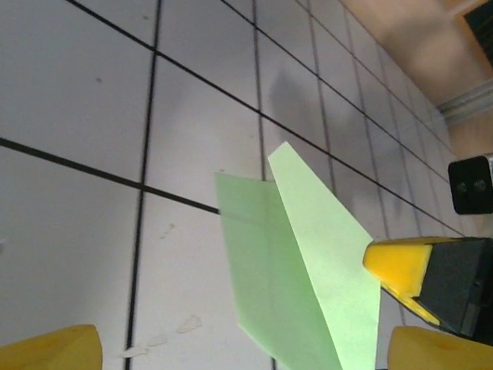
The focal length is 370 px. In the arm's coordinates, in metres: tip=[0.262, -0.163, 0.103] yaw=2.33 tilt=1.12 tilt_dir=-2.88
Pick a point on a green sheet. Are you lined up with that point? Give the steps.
Green sheet: at (278, 254)
Where the gripper would land if lowered vertically: (85, 361)
Gap right in the picture ≈ 0.127 m
Gap up in the picture ≈ 0.078 m
Picture right, in the arm's axes = (cos(yaw), sin(yaw)) = (cos(2.33), sin(2.33)) = (-0.688, 0.725)
Picture up, in the arm's axes = (-sin(yaw), cos(yaw)) = (-0.725, -0.688)
Move = gap right · picture right + gap up · picture up = 0.127 · (-0.688, 0.725) + 0.078 · (-0.725, -0.688) = (-0.144, 0.038) m
Goal = tip + move = (0.262, -0.163) + (-0.144, 0.038) = (0.118, -0.125) m
Length of the move = √((-0.144)² + 0.038²) = 0.149 m
Lined up (within 0.02 m)? 0.149 ≥ 0.02, so no
